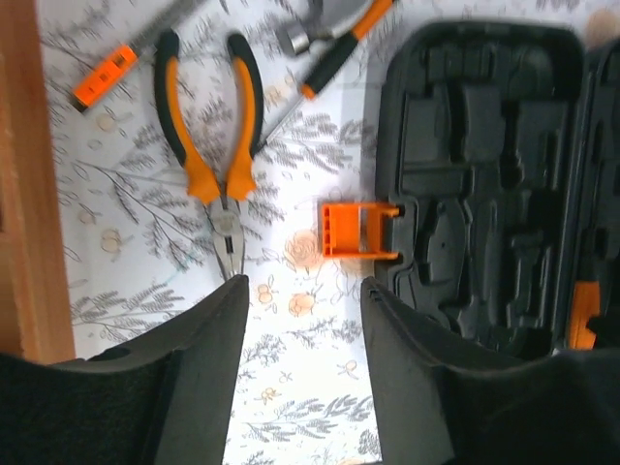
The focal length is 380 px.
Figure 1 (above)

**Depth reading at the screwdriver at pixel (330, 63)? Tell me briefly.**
Depth: 22.4 cm.

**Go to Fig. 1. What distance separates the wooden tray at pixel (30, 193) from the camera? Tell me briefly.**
17.2 cm.

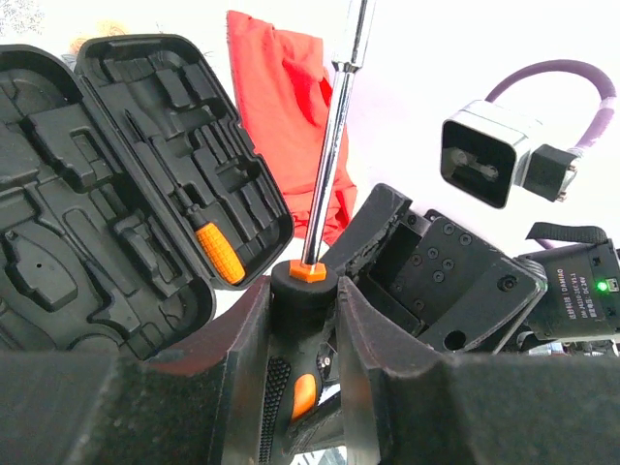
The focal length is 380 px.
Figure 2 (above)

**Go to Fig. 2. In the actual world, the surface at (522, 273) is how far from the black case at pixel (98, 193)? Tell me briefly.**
I get 30.9 cm.

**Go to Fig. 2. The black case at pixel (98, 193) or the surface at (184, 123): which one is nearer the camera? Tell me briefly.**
The black case at pixel (98, 193) is nearer the lens.

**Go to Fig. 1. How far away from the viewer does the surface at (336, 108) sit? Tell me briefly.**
The depth is 24.2 cm.

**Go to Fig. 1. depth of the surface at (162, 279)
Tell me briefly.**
Approximately 23.2 cm.

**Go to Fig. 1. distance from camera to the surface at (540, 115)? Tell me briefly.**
Looks like 25.4 cm.

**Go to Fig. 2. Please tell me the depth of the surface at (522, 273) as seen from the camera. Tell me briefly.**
Somewhere near 15.9 cm.

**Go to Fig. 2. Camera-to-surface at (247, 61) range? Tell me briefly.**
Looks like 49.1 cm.

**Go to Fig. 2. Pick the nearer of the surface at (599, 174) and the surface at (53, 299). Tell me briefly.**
The surface at (53, 299), it seems.

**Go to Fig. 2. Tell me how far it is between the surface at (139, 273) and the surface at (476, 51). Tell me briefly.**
Roughly 59.3 cm in a straight line.

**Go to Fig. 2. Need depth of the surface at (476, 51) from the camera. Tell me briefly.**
Maybe 59.5 cm.

